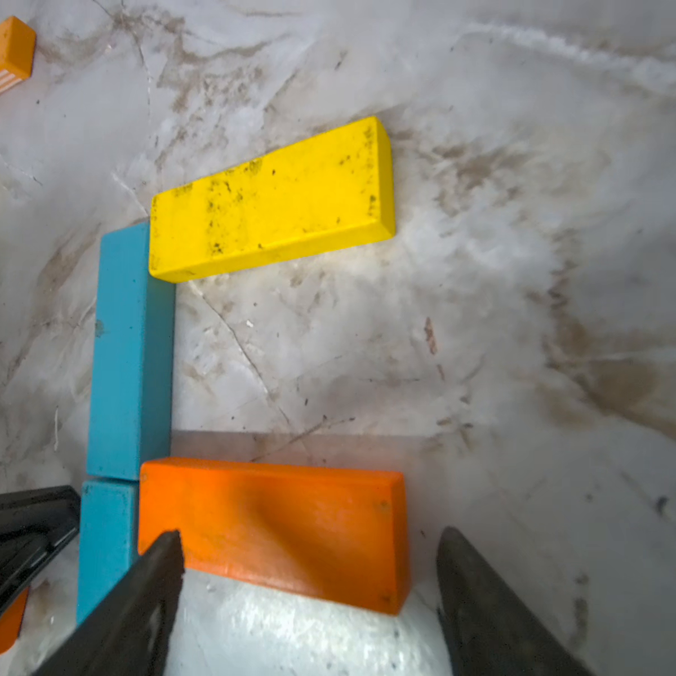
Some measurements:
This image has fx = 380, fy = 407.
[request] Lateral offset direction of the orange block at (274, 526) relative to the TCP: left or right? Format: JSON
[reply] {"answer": "left"}
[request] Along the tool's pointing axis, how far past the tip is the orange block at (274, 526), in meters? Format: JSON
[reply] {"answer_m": 0.009}
